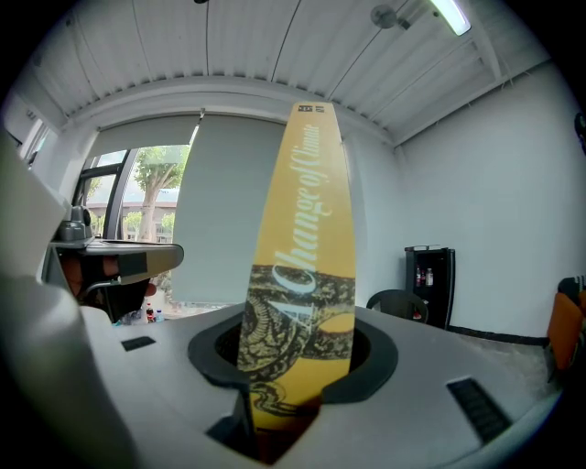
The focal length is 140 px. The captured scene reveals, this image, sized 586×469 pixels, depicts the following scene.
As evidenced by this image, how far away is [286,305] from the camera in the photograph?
0.198ft

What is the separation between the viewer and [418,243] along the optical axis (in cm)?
158.4

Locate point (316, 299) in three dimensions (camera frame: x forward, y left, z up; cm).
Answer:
(6.1, -1.1, -3.2)

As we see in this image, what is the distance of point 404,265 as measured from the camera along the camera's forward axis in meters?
1.545

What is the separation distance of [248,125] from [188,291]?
5.745 ft

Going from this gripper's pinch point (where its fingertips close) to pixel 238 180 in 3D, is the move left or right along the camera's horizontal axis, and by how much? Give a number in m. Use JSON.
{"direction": "left", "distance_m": 0.495}

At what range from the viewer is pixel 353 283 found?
0.207 ft

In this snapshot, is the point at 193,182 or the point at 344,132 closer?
the point at 193,182

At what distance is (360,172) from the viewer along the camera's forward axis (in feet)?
4.706

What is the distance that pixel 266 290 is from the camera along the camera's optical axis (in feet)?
0.207

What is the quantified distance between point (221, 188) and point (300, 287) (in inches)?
51.14

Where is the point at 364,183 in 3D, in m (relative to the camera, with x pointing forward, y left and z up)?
(1.439, -0.821, 0.560)

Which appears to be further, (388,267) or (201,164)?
(388,267)

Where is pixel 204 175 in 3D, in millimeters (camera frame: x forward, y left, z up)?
(1070, 800, 513)

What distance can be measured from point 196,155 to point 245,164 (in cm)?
49.7

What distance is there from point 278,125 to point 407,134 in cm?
196.1

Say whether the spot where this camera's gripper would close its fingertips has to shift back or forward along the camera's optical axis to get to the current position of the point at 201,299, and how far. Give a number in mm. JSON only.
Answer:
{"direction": "forward", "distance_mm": 845}

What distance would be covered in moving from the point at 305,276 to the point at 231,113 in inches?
74.14

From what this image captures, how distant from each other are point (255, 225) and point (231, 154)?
75.4 centimetres

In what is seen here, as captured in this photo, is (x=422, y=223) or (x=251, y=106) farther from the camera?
(x=422, y=223)

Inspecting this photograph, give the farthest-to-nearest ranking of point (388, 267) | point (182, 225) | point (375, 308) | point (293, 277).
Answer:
point (388, 267)
point (375, 308)
point (182, 225)
point (293, 277)

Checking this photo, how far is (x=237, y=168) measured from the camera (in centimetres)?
118.3

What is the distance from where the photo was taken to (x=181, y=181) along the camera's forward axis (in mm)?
989

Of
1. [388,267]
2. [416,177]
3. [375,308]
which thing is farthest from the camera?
[416,177]

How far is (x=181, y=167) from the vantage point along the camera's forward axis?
105.4cm

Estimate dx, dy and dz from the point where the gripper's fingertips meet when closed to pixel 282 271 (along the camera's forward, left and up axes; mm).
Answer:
(-40, -2, 34)

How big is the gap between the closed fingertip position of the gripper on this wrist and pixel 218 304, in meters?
1.206
